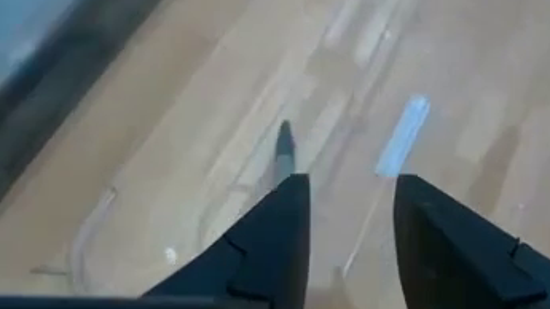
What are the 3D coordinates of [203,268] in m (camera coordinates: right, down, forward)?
(-0.009, 0.014, 0.068)

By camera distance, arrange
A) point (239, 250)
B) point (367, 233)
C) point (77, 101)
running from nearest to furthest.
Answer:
point (239, 250) < point (367, 233) < point (77, 101)

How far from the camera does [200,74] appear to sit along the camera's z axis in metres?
0.225

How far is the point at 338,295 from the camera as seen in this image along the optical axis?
0.195 m

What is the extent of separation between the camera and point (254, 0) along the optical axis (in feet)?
0.774

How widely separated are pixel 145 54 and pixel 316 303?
0.127m

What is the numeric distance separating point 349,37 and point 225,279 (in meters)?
0.181

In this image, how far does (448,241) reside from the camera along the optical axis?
7.7cm

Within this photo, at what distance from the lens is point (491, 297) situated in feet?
0.211

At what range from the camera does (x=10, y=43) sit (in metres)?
0.224

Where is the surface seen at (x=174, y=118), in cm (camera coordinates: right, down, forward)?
(-4.2, -1.5, 22.0)

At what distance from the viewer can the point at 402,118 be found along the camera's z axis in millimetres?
215

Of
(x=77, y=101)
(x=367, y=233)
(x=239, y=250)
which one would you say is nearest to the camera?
(x=239, y=250)

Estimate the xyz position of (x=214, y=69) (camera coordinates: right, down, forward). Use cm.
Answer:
(-2.6, -3.8, 22.6)

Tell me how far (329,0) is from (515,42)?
8.7 centimetres

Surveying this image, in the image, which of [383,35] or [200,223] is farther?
[383,35]

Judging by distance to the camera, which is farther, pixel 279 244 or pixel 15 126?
pixel 15 126

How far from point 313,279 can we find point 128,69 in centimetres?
11.9

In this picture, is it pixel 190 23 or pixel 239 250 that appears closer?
pixel 239 250

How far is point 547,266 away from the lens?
0.065 m

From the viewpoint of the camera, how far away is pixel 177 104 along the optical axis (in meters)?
0.222

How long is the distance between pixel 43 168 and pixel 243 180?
3.19 inches
